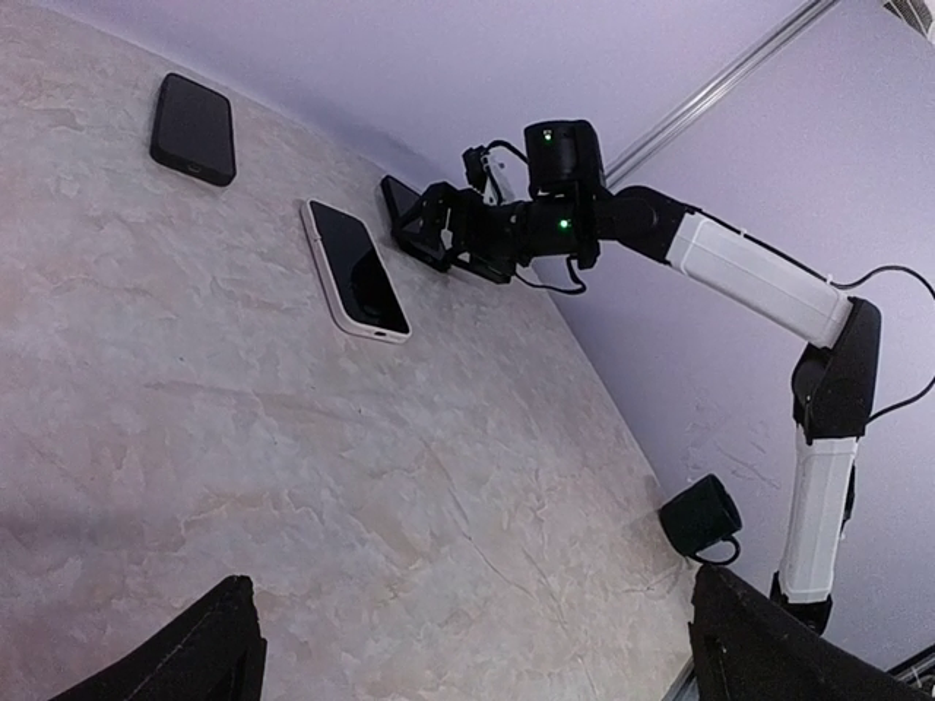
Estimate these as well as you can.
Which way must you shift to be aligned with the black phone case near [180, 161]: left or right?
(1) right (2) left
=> 2
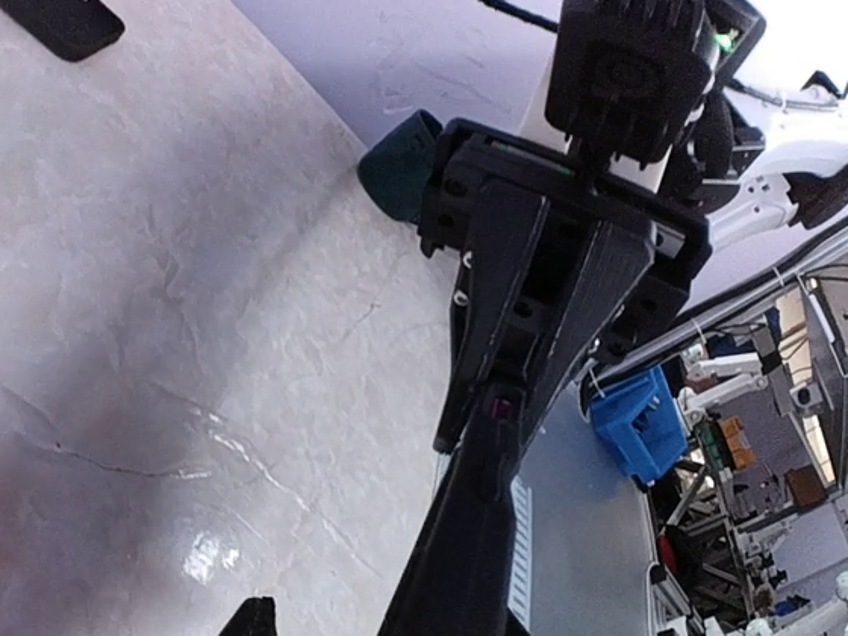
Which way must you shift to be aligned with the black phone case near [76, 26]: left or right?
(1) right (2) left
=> 2
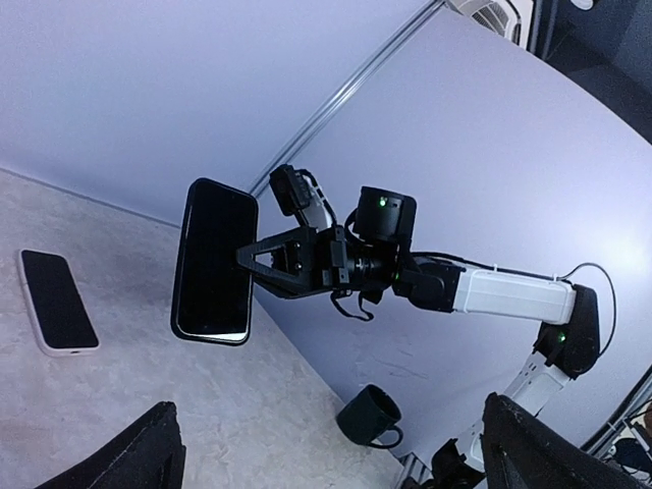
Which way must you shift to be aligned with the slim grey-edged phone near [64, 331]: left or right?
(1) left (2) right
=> 1
